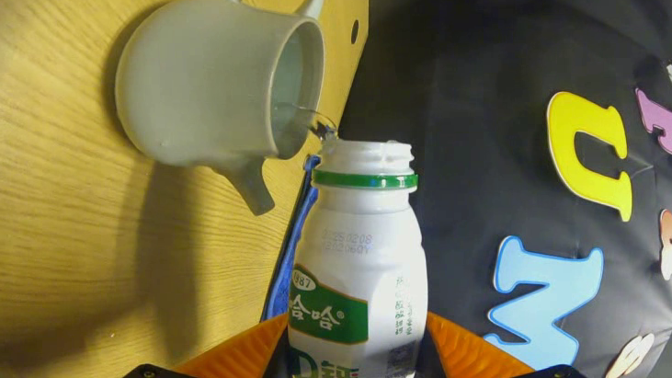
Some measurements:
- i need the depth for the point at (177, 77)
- About 70 millimeters.
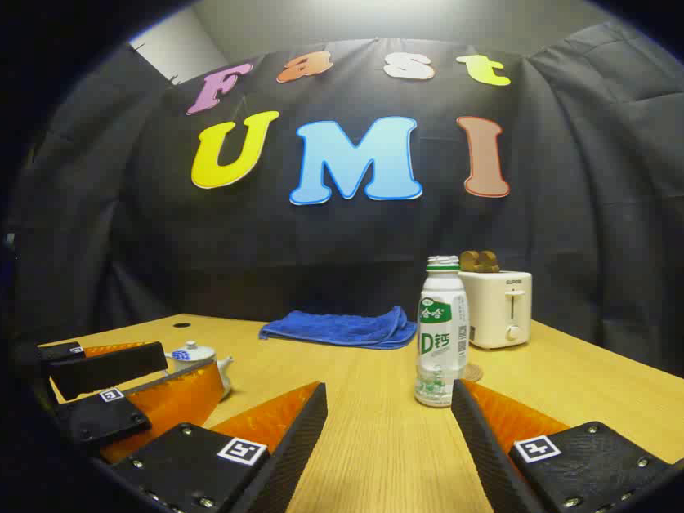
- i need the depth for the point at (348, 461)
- About 161 millimeters.
